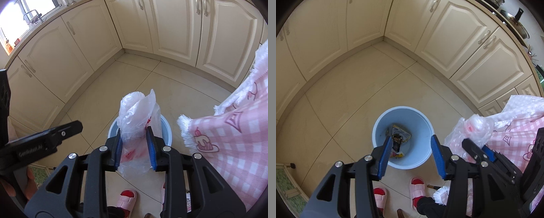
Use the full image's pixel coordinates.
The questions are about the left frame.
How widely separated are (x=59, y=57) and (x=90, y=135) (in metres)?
0.67

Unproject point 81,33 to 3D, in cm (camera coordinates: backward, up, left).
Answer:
(-63.2, 58.6, 44.9)

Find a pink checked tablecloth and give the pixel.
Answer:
(234,134)

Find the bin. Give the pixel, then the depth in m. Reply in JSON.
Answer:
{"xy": [166, 129], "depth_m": 0.384}

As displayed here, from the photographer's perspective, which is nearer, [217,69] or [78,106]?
[217,69]

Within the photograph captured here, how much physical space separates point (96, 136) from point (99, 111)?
8.12 inches

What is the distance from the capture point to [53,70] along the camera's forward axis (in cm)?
60.8

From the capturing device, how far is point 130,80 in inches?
35.17

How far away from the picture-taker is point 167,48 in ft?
2.45

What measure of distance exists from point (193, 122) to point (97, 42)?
1.00 meters

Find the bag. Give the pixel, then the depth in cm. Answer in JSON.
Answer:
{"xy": [135, 114], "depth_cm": 10.2}

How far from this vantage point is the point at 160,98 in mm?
731

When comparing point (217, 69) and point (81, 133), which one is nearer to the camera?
point (217, 69)

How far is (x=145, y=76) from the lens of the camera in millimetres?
875

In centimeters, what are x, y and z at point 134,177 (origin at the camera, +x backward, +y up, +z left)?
(-13.6, -11.8, 0.1)

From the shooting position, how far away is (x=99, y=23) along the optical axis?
704mm

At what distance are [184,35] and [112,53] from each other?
2.485ft

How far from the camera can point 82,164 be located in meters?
0.06

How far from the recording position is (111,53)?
3.281ft
